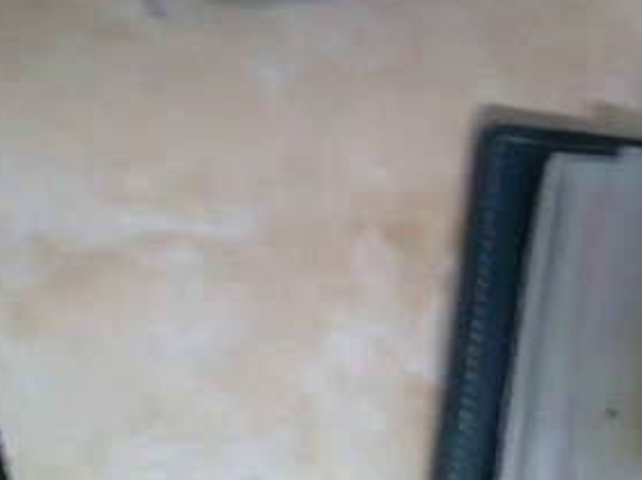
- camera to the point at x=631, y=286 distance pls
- 20.6 centimetres
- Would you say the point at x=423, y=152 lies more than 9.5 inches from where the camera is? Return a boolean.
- false
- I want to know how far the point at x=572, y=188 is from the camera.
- 19.2 centimetres
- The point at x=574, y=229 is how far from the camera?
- 19.3 centimetres
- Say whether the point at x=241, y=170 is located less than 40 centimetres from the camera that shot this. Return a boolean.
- true
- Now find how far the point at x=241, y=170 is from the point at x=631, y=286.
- 9.5 centimetres
